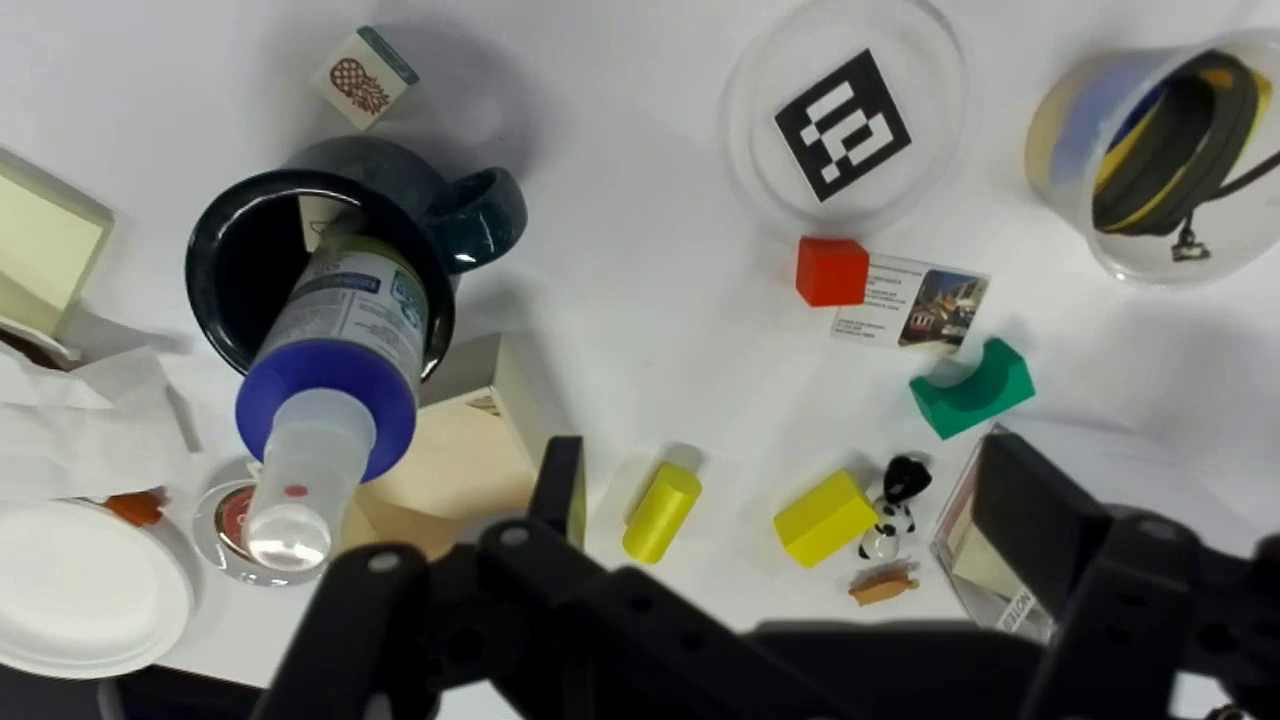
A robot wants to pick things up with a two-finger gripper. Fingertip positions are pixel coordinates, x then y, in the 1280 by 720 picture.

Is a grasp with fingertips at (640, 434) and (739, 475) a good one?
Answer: No

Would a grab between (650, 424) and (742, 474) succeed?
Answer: No

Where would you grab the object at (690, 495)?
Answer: [[625, 492], [692, 516]]

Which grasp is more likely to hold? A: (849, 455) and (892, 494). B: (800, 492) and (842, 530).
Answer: B

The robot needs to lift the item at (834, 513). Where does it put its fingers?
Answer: [[775, 543], [854, 467]]

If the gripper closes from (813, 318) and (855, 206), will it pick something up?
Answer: Yes

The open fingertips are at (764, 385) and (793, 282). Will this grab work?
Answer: No

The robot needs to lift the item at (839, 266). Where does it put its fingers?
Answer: [[814, 317], [848, 207]]

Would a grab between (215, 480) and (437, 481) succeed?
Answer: Yes

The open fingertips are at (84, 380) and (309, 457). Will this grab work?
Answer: No

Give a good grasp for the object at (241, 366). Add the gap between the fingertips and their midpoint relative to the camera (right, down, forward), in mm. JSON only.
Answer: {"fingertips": [[196, 378], [373, 552]], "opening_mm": 71, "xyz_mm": [-99, 30, 205]}

